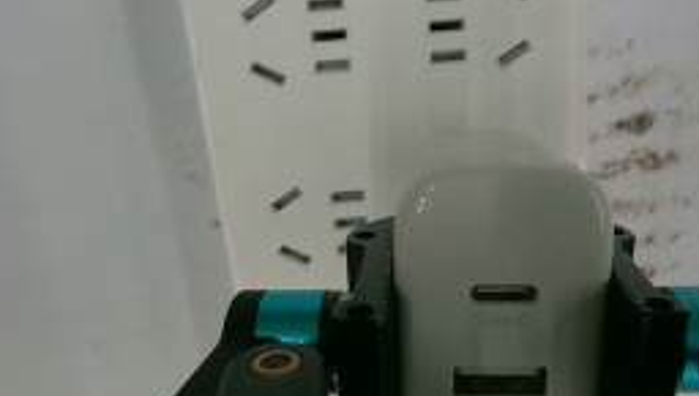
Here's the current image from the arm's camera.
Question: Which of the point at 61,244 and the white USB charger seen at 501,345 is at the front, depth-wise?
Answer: white USB charger seen at 501,345

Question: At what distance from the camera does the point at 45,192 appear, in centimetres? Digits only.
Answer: 17.8

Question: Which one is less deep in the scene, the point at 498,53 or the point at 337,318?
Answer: point at 337,318

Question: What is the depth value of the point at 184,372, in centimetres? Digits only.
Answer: 18.8

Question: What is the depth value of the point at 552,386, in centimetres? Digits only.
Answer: 8.5

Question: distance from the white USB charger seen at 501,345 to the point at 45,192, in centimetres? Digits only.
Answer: 14.3

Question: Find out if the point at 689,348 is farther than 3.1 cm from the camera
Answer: Yes.

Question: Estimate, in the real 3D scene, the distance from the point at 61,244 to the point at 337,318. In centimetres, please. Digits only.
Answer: 13.0

